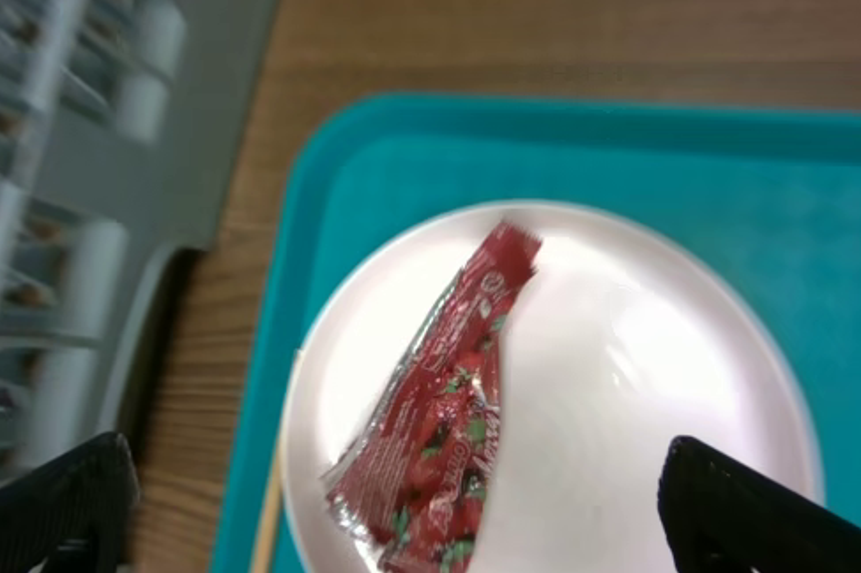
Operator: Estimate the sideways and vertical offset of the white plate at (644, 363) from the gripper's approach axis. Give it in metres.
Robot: 0.092m right / 0.053m down
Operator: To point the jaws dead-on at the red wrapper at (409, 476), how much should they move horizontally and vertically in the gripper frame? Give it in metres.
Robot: 0.005m right / 0.096m down
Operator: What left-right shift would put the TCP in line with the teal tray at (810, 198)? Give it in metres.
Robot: 0.156m right
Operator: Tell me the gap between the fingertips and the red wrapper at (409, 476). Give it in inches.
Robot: 5.3in
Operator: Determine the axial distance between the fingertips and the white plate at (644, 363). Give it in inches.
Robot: 4.1in
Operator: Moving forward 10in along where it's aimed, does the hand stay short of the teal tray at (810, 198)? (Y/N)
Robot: N
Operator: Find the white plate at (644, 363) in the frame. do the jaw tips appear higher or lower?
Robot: lower
